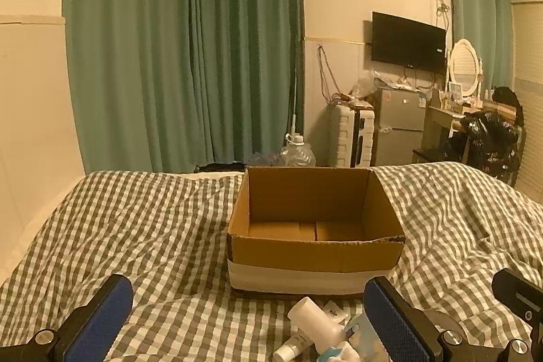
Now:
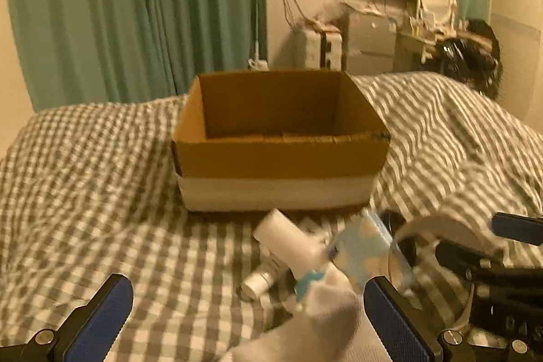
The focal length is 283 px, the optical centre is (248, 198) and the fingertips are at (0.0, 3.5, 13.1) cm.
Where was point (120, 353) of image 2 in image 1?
out of view
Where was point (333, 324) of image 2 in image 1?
out of view
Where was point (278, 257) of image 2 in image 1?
[305, 333]
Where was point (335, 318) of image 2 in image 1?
out of view
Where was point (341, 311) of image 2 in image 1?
out of view
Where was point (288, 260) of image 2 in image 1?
[313, 337]
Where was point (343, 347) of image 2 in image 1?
out of view
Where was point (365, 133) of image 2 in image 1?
[384, 238]
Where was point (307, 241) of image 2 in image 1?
[330, 323]
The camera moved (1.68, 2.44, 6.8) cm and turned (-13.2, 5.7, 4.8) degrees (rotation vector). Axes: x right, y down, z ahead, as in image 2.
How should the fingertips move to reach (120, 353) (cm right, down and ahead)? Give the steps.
In image 1: out of view, so can't triangulate
Depth by eye ≈ 14.8 cm
Right of the camera ≈ -8.2 cm
Down from the camera ≈ 10.0 cm
Offset = (right, down, depth) - fingertips = (-8.2, 10.0, 14.8) - (0.0, 3.5, 13.1) = (-8.2, 6.5, 1.7) cm
If I closed now, would that point be between the fingertips? no
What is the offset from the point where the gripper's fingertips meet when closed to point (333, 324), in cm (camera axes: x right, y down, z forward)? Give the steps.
In image 1: out of view, so can't triangulate
Depth by eye ≈ 11.7 cm
Right of the camera ≈ 3.9 cm
Down from the camera ≈ 5.8 cm
Offset = (right, down, depth) - fingertips = (3.9, 5.8, 11.7) - (0.0, 3.5, 13.1) = (3.9, 2.3, -1.4) cm
If I closed now, would that point be between the fingertips? no
